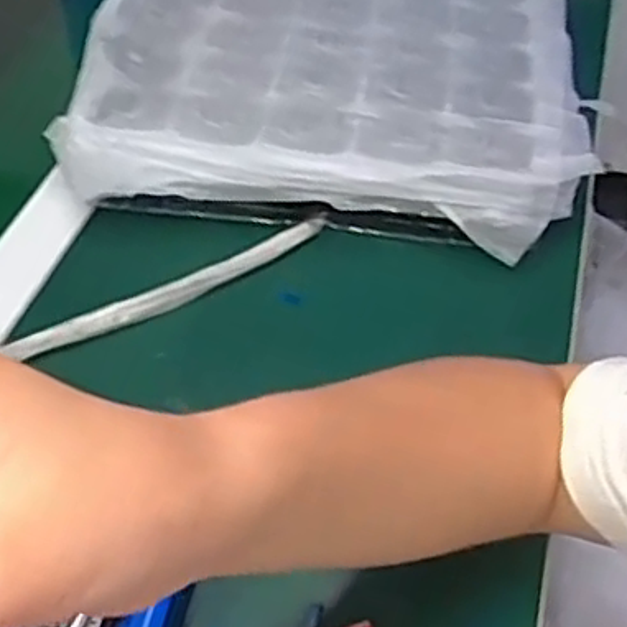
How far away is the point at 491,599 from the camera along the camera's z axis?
404 millimetres

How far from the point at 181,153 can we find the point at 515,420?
0.264m

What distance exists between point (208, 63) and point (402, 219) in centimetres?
15.4

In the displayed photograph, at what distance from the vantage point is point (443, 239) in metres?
0.548

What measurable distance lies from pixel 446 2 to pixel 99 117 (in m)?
0.237

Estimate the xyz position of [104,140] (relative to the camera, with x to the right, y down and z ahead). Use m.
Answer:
(-0.117, -0.097, 0.539)

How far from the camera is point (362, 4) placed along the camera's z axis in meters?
0.623

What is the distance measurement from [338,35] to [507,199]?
6.55 inches

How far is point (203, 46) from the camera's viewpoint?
23.34 inches

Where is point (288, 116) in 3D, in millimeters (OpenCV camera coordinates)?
(-14, -113, 553)

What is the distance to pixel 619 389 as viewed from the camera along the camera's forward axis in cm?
36.0

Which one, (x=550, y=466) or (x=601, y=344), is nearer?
(x=550, y=466)

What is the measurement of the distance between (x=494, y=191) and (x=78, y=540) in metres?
0.374

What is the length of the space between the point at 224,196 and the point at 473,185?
137 millimetres

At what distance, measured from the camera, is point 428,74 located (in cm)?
57.4

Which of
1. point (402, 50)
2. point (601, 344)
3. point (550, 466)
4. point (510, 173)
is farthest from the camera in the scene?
point (601, 344)

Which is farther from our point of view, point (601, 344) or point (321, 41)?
point (601, 344)

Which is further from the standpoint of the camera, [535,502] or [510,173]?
[510,173]

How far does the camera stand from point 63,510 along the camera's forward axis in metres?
0.197

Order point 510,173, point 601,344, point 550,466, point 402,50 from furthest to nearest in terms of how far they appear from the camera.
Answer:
point 601,344, point 402,50, point 510,173, point 550,466

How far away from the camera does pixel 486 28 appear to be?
607 millimetres

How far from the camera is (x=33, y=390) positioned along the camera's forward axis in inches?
8.42

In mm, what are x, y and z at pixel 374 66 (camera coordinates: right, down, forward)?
(37, -149, 581)
